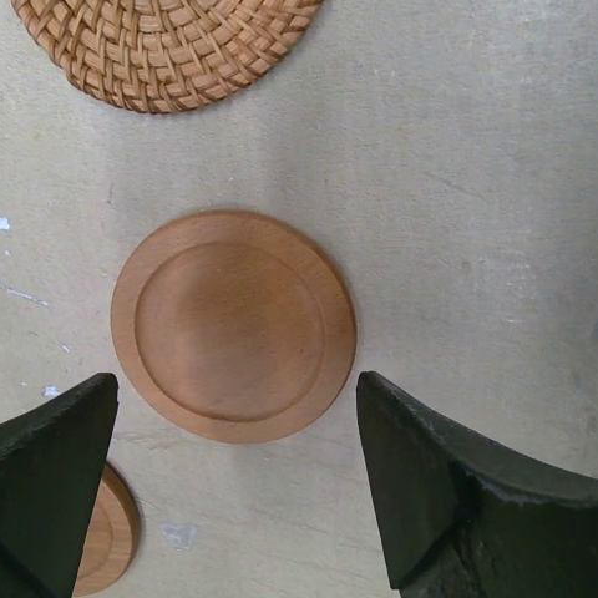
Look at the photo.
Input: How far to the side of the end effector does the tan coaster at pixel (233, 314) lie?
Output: left 0.2cm
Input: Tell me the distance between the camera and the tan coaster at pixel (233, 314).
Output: about 17.3cm
